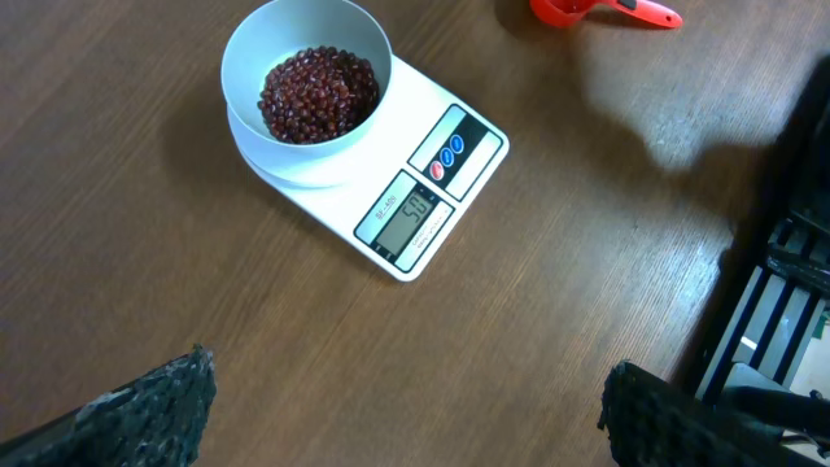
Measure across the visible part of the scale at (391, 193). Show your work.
Physical size: about 15.3 cm
Opposite edges: (309, 213), (415, 70)
Size in pixels = sqrt((415 - 309)^2 + (213 - 70)^2) = 178 px
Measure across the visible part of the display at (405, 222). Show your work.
Physical size: about 5.2 cm
Opposite edges: (385, 249), (423, 198)
Size in pixels = sqrt((423 - 385)^2 + (249 - 198)^2) = 64 px
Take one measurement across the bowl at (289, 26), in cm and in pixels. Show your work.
Physical size: about 12.0 cm
Opposite edges: (224, 93), (390, 64)
Size in pixels = sqrt((390 - 224)^2 + (93 - 64)^2) = 169 px
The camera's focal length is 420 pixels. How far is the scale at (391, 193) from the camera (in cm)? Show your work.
Distance = focal length * physical size / size in pixels = 420 * 15.3 / 178 = 36.1 cm
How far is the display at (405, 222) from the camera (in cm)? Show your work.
Distance = focal length * physical size / size in pixels = 420 * 5.2 / 64 = 34.1 cm
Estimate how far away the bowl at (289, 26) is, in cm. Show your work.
Distance = focal length * physical size / size in pixels = 420 * 12.0 / 169 = 29.8 cm
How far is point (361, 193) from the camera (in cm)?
34.0
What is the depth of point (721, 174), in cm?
37.4
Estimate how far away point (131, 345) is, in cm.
33.6
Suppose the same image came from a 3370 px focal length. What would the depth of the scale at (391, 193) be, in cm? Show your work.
Distance = focal length * physical size / size in pixels = 3370 * 15.3 / 178 = 289.7 cm
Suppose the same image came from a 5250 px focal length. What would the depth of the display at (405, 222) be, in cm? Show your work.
Distance = focal length * physical size / size in pixels = 5250 * 5.2 / 64 = 426.6 cm
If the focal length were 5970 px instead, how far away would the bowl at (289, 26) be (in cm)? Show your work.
Distance = focal length * physical size / size in pixels = 5970 * 12.0 / 169 = 423.9 cm
